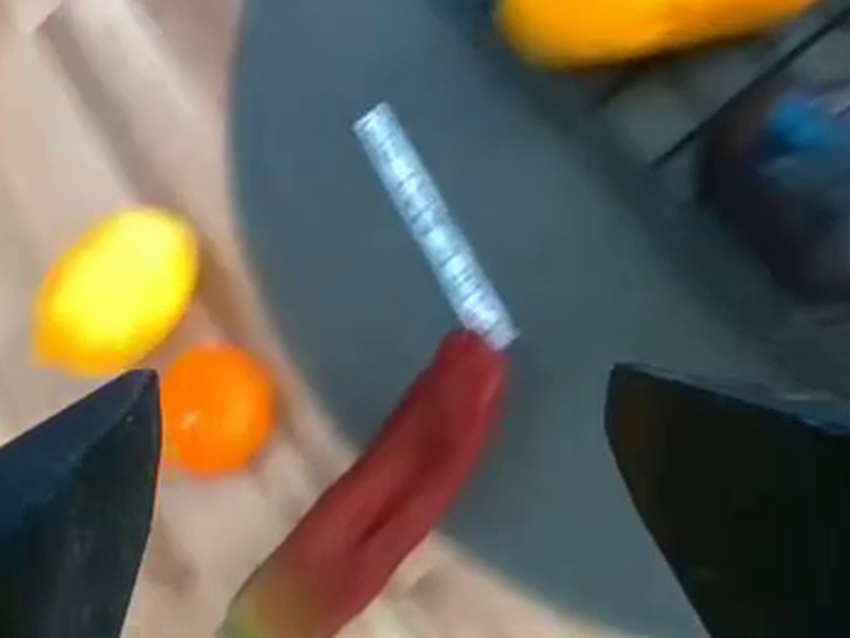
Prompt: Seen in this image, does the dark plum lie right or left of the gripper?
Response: right

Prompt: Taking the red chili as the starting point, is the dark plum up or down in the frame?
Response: up

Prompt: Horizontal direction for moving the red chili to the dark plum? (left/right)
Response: right

